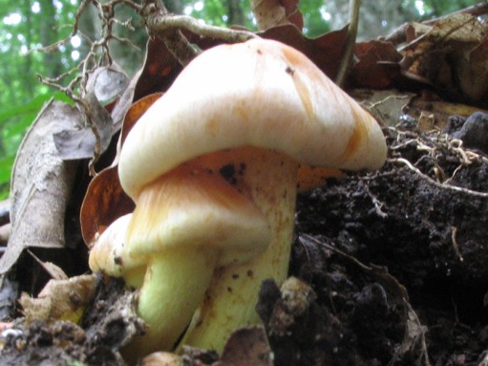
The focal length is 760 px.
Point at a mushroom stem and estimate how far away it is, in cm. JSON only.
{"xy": [266, 265], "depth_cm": 17.0}
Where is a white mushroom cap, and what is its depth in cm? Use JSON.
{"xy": [250, 115], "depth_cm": 14.1}
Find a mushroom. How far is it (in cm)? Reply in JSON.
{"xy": [248, 170], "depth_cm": 16.5}
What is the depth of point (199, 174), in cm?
15.9
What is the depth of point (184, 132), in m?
0.143
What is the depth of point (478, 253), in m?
0.193
